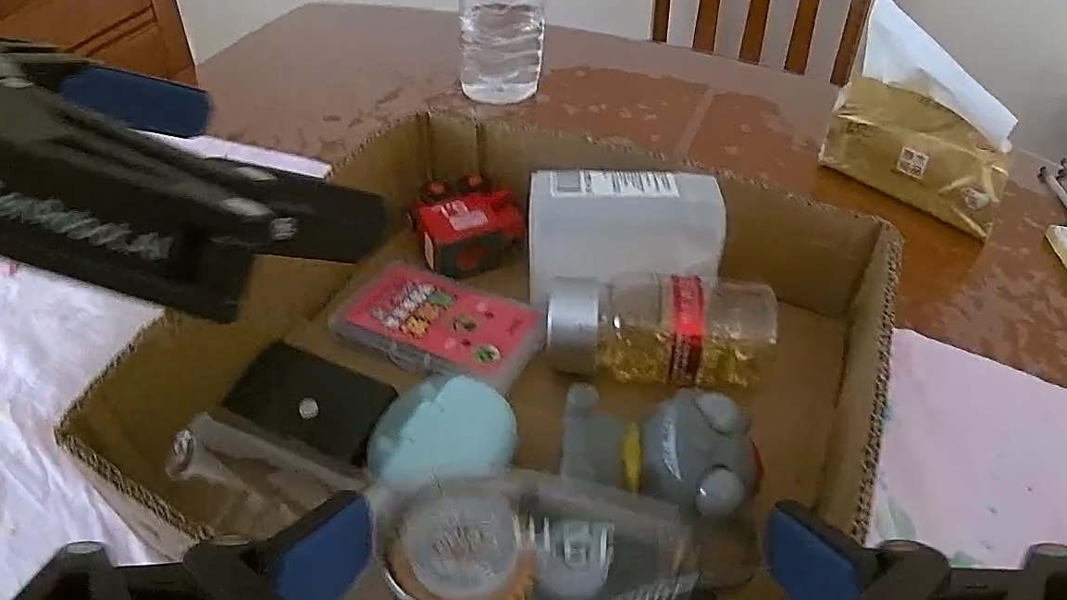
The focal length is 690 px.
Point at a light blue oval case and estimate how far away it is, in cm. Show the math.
Location: (443, 429)
Edge pixels: (368, 442), (514, 414)
Size in the image = √((514 − 368)² + (442 − 414)²) = 149 px
Actual size ≈ 5.5 cm
Distance = focal length × actual size / size in the image = 690 × 5.5 / 149 = 25.5 cm
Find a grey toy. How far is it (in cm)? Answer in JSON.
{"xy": [691, 447], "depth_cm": 21.7}
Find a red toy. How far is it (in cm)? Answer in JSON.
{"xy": [469, 225], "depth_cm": 32.0}
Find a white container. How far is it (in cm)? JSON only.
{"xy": [626, 230], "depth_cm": 28.2}
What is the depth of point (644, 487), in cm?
21.9
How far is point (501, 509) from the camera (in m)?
0.133
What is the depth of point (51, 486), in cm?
25.2
